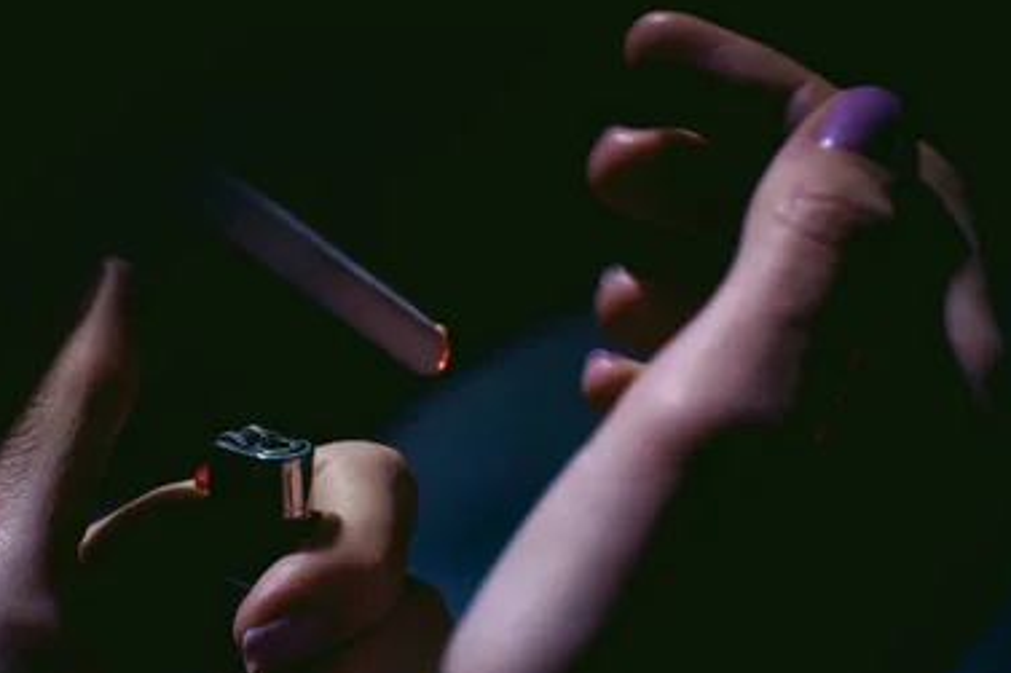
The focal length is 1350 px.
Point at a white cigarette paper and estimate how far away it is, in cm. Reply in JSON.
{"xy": [323, 274], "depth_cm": 23.5}
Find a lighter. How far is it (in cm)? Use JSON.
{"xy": [234, 551], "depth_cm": 23.8}
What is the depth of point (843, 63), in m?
0.272
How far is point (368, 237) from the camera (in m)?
0.324
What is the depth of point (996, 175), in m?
0.273
